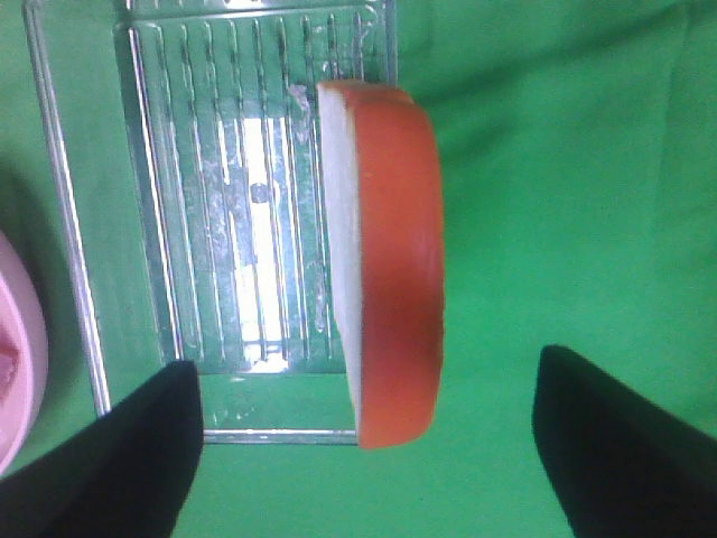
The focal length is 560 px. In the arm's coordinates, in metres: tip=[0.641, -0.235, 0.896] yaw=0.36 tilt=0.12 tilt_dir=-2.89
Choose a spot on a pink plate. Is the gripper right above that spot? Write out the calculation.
Pink plate: pixel (24, 336)
Where the gripper would land: (364, 364)
Gap right in the picture ≈ -0.163 m
Gap up in the picture ≈ -0.058 m, after correcting for the viewing angle (in raw pixels, the point is above the landing spot)
Picture right, in the arm's axes = (cos(yaw), sin(yaw)) = (cos(0.36), sin(0.36)) = (0.936, 0.352)
Picture up, in the arm's axes = (-sin(yaw), cos(yaw)) = (-0.352, 0.936)
Move = gap right × picture right + gap up × picture up = -0.163 × (0.936, 0.352) + (-0.058) × (-0.352, 0.936) = (-0.132, -0.112) m
Goal = tip + move = (0.641, -0.235) + (-0.132, -0.112) = (0.509, -0.347) m
Length of the move = √((-0.132)² + (-0.112)²) = 0.173 m
Lined up (within 0.02 m)? 0.173 ≥ 0.02, so no
